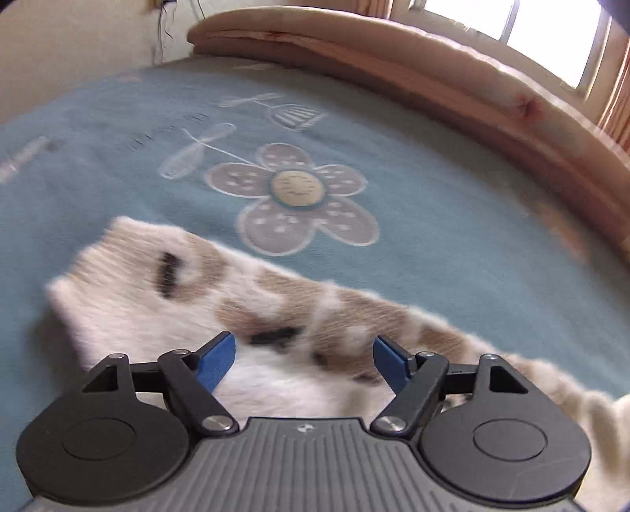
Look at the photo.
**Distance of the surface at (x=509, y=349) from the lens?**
About 19.2 centimeters.

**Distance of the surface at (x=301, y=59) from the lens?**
About 62.6 centimeters.

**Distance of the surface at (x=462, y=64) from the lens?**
About 44.7 centimeters.

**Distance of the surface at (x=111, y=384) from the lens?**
About 7.2 centimeters.

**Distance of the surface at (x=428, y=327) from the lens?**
About 17.7 centimeters.

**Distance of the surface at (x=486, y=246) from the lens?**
About 27.4 centimeters.

